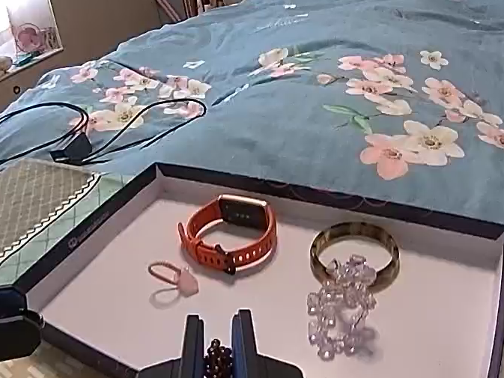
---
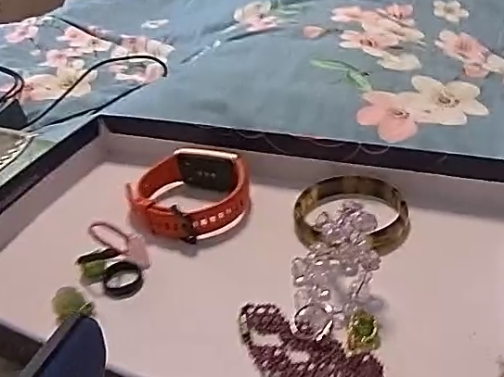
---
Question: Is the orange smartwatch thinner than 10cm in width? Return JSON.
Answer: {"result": true}

